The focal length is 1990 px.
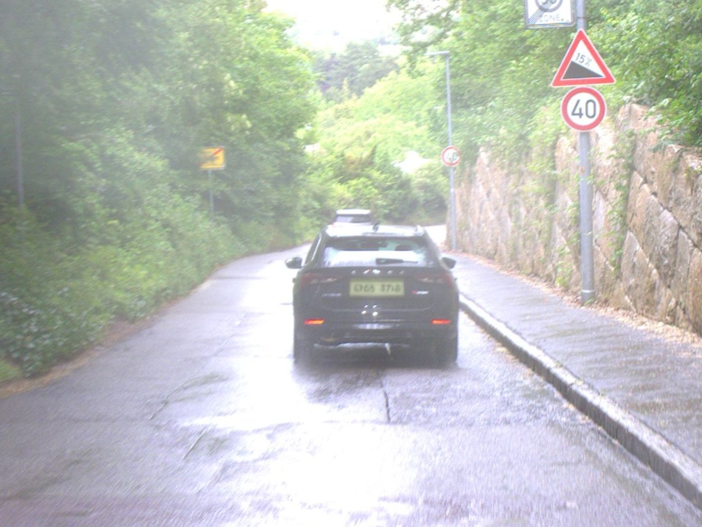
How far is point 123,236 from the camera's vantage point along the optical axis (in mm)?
30902

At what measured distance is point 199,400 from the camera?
16.4 metres

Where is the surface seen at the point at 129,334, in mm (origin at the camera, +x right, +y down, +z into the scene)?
(-2821, 892, 25265)

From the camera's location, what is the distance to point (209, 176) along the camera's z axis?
2032 inches

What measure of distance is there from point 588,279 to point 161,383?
42.1 ft

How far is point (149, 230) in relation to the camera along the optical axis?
102 ft

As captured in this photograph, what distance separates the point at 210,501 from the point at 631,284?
15748 millimetres

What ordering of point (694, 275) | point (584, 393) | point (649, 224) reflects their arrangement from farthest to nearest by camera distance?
1. point (649, 224)
2. point (694, 275)
3. point (584, 393)

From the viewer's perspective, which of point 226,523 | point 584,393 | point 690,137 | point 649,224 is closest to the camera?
point 226,523

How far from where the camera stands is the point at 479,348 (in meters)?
23.0

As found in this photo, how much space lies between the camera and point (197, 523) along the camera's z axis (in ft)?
32.3

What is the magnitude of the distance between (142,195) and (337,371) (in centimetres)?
1568

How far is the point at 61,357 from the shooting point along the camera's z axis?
19.3m

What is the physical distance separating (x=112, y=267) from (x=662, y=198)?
8467 mm

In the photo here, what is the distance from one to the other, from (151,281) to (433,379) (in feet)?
36.6

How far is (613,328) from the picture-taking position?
21658 millimetres

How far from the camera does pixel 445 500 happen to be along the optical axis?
10760 millimetres

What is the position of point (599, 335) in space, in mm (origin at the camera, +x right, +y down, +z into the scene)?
(2623, 750, 21091)

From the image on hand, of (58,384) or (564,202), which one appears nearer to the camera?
(58,384)

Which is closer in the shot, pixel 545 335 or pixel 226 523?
pixel 226 523

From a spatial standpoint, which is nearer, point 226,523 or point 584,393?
point 226,523

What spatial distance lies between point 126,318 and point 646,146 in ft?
22.9

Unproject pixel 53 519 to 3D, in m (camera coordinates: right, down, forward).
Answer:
(-1.49, 1.27, 9.93)
